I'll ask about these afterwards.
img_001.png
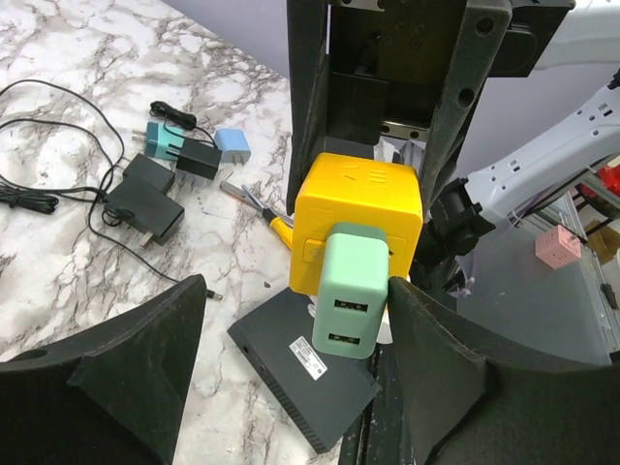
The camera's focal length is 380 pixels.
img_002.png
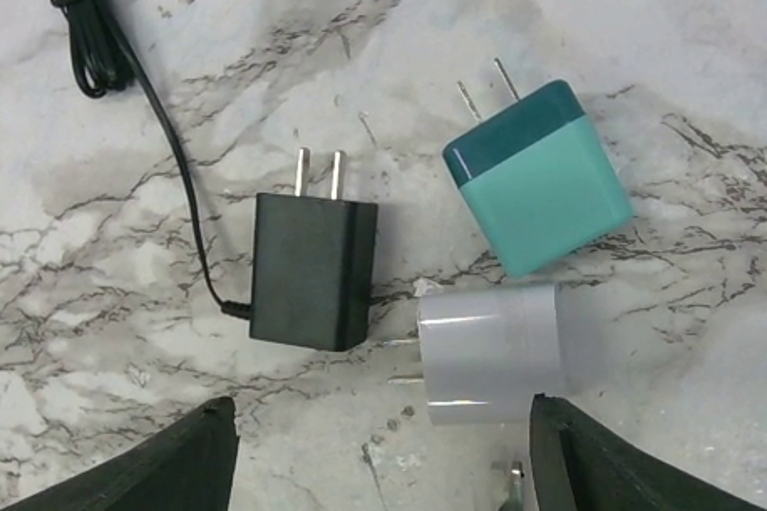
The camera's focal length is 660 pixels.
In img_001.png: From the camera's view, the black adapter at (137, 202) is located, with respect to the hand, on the left.
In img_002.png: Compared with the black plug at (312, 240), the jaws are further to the right in the image.
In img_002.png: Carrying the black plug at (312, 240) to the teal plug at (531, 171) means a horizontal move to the right in the frame.
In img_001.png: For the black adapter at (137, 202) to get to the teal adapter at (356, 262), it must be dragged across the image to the right.
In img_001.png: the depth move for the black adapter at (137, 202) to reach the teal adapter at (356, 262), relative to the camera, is closer
